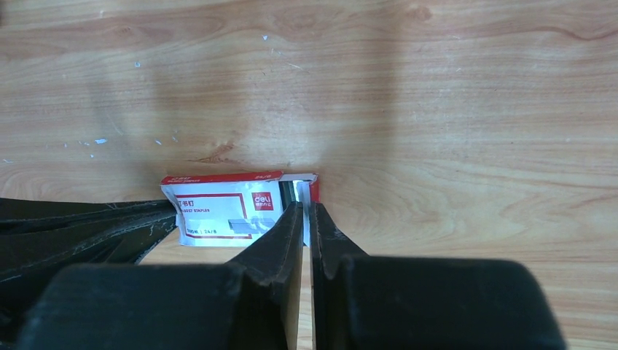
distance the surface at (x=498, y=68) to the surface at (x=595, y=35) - 3.1 cm.
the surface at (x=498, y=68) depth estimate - 12.2 cm.
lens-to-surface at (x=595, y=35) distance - 11.1 cm.
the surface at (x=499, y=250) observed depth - 14.9 cm.
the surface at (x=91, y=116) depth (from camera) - 17.3 cm.
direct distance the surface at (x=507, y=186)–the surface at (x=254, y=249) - 11.6 cm.
